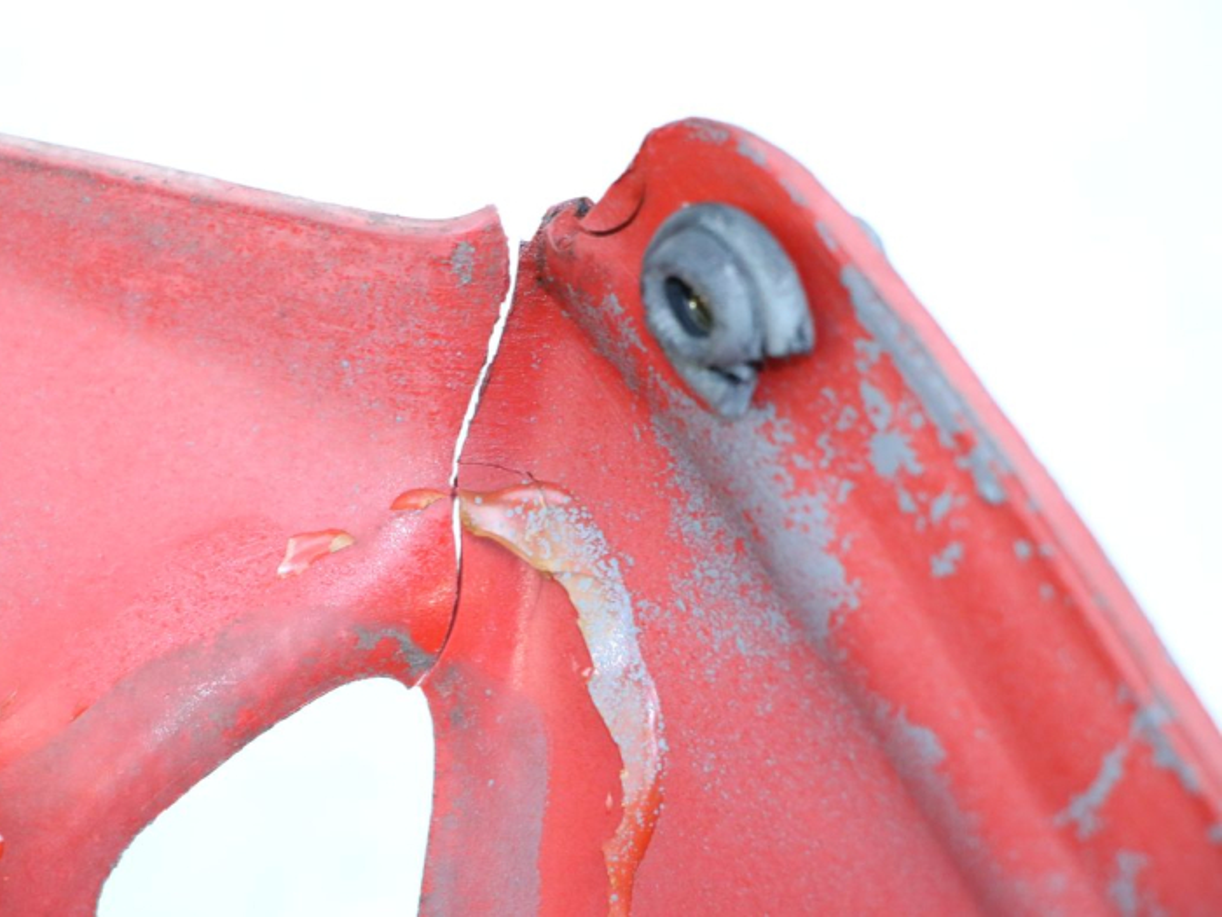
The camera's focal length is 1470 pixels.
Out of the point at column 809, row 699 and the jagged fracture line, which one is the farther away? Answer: jagged fracture line
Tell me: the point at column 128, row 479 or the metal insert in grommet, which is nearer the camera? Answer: metal insert in grommet
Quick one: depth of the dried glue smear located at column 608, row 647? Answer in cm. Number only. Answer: 12.6
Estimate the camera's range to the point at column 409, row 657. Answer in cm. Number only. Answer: 13.9
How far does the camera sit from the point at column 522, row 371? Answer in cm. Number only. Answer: 13.1
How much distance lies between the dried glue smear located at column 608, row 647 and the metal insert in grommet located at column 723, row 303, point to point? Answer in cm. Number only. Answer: 3.7
